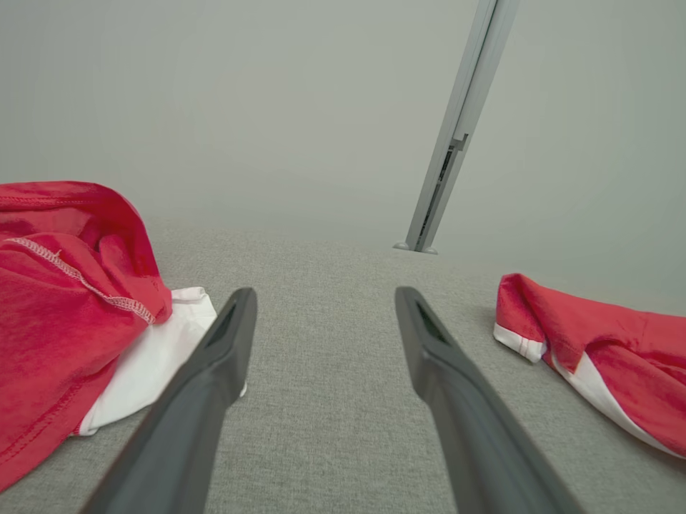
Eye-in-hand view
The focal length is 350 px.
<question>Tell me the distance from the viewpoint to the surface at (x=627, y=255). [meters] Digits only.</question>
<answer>0.888</answer>
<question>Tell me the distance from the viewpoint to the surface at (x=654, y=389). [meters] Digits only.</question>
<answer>0.261</answer>
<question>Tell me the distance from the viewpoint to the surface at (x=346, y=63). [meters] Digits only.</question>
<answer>0.677</answer>
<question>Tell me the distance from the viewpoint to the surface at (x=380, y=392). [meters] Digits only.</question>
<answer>0.238</answer>
